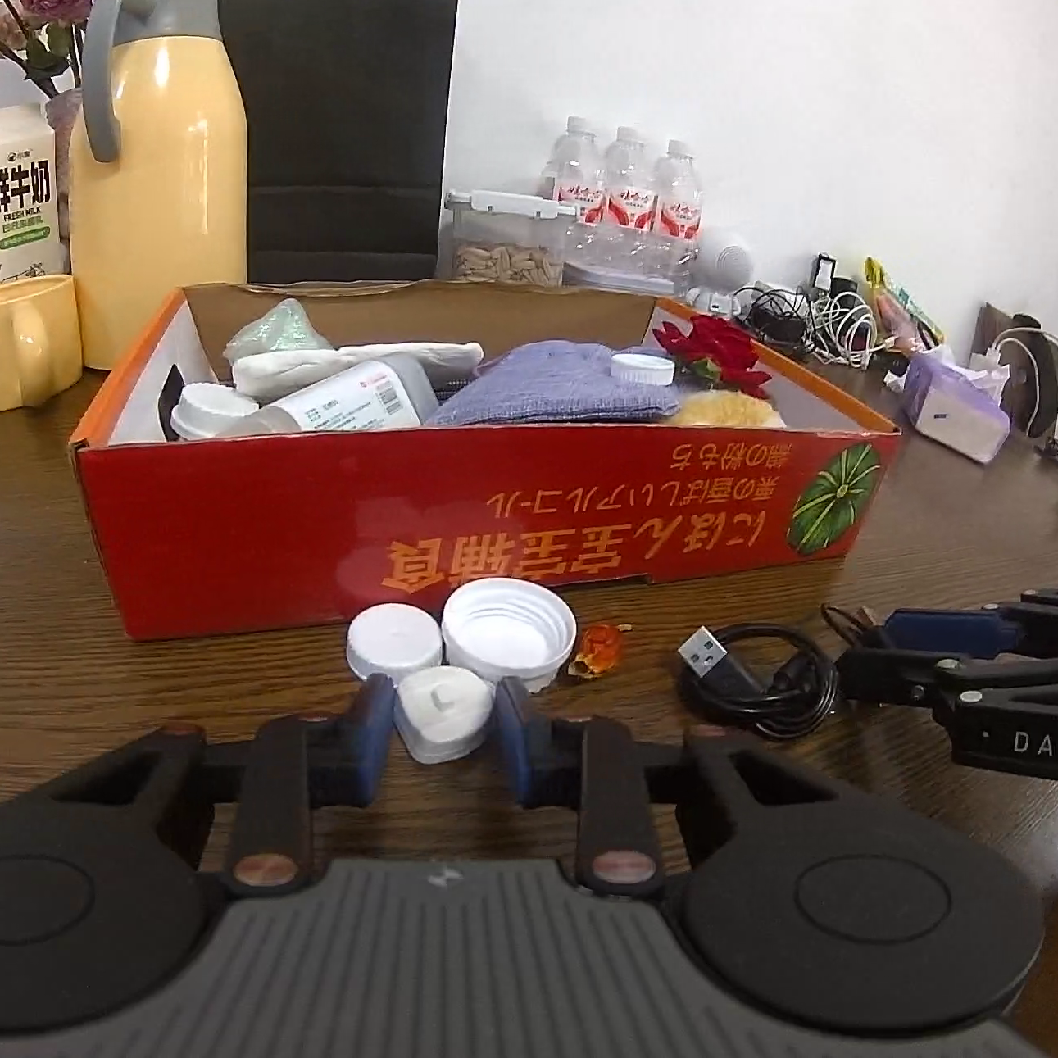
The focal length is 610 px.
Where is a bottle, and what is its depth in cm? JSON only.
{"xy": [329, 403], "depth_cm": 20.7}
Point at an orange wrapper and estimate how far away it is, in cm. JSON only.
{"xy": [599, 649], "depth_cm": 18.6}
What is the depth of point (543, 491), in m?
0.186
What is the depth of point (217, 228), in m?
0.376
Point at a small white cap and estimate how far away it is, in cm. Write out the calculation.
Location: (443, 715)
Opposite edges: (438, 764), (448, 666)
Size in pixels = sqrt((448 - 438)^2 + (764 - 666)^2) = 99 px
Physical size ≈ 2.6 cm
Depth = focal length * physical size / size in pixels = 610 * 2.6 / 99 = 16.0 cm
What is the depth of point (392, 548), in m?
0.185
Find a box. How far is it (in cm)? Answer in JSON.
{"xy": [492, 518], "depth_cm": 18.8}
